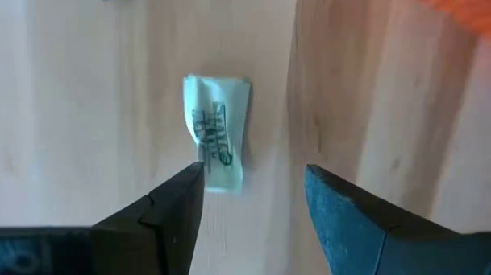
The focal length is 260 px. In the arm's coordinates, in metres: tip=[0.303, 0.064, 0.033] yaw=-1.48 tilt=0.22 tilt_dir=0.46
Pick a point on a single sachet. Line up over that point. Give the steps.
Single sachet: pixel (220, 178)
Where the gripper would land: (258, 157)
Offset right in the picture ≈ -0.021 m
Offset up in the picture ≈ -0.010 m
Picture right, in the arm's axes = (cos(yaw), sin(yaw)) = (cos(-1.48), sin(-1.48)) = (0.091, -0.996)
Picture up, in the arm's axes = (-sin(yaw), cos(yaw)) = (0.996, 0.091)
Move = offset right × picture right + offset up × picture up = -0.021 × (0.091, -0.996) + (-0.010) × (0.996, 0.091) = (-0.012, 0.020) m
Goal = tip + move = (0.303, 0.064) + (-0.012, 0.020) = (0.291, 0.084) m
Distance to move = √((-0.012)² + 0.020²) = 0.023 m
Already lined up (within 0.02 m)? 0.023 ≥ 0.02, so no
